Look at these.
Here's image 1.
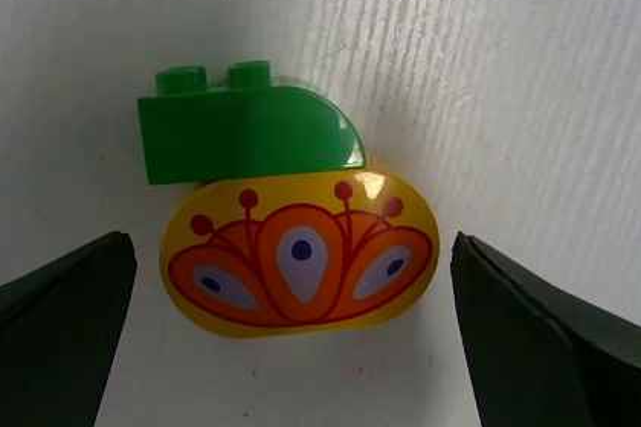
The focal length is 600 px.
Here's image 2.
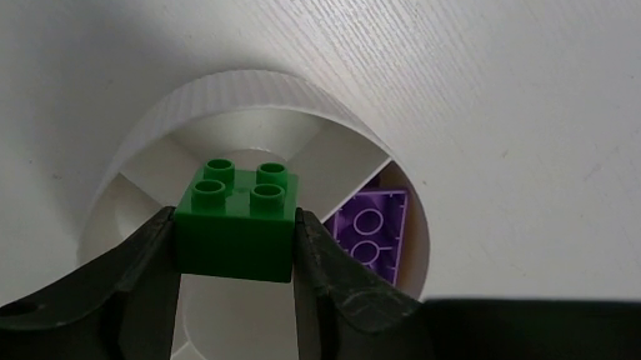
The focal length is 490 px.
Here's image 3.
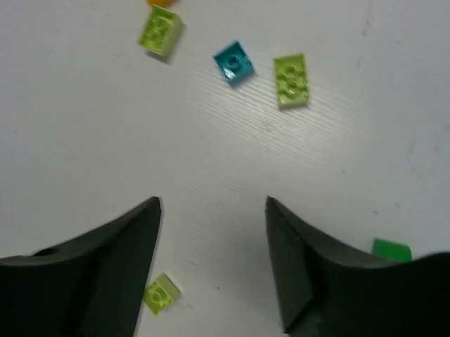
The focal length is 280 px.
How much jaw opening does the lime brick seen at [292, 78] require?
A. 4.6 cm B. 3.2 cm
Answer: B.
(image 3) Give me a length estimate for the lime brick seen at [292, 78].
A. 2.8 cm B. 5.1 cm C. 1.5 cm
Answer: B.
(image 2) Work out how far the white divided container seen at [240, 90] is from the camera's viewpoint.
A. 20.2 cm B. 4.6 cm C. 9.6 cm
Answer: A.
